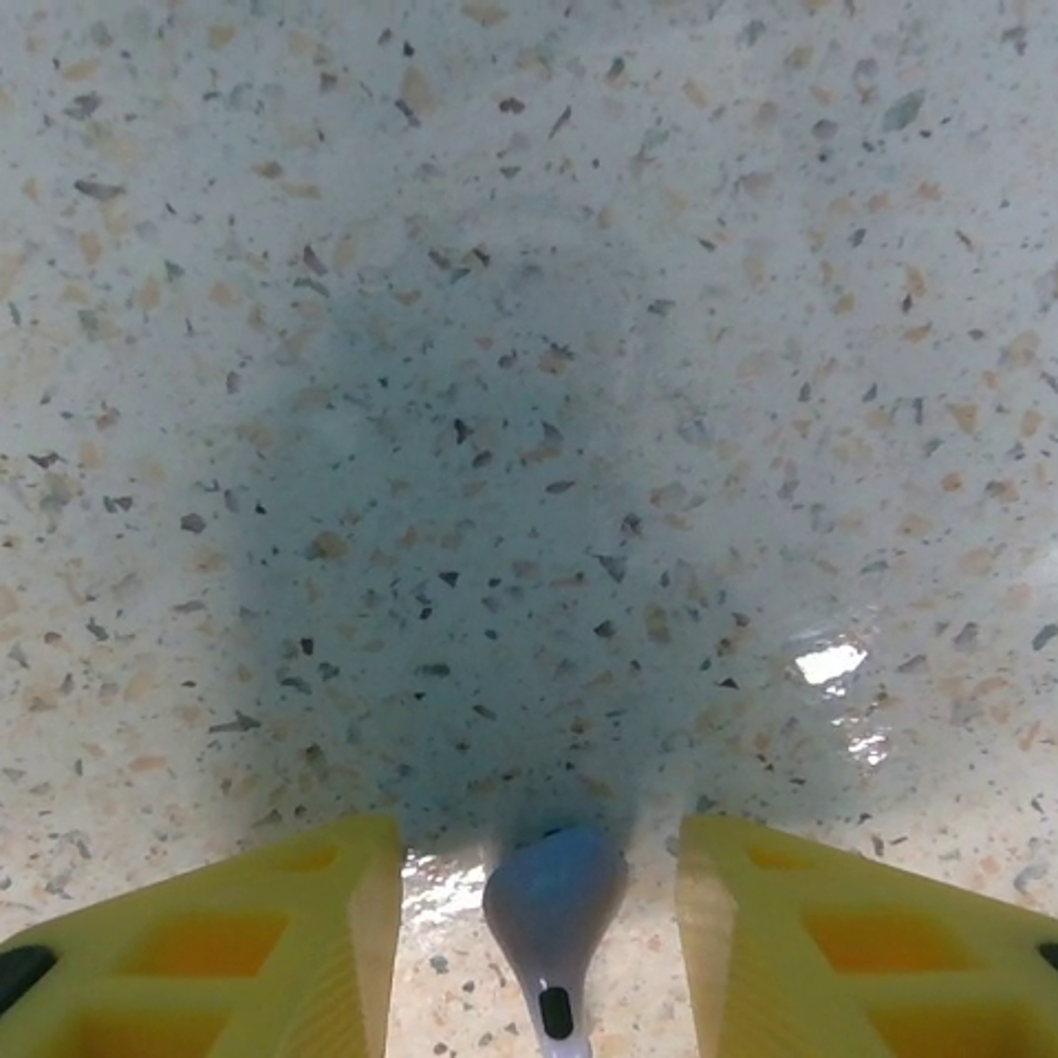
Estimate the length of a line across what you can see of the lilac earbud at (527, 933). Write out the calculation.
Physical span ≈ 1.2 cm
Edge pixels: (488, 925), (596, 947)
Apparent span = √((596 − 488)² + (947 − 925)²) = 110 px
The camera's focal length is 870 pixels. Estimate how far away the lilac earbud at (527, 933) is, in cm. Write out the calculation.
Distance from the camera = focal length × physical span ÷ apparent span = 870 × 1.2 ÷ 110 = 9.5 cm
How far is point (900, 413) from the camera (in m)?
0.09
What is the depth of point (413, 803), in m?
0.10
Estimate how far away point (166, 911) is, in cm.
7.1
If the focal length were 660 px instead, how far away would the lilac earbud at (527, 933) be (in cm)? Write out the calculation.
Distance from the camera = focal length × physical span ÷ apparent span = 660 × 1.2 ÷ 110 = 7.2 cm
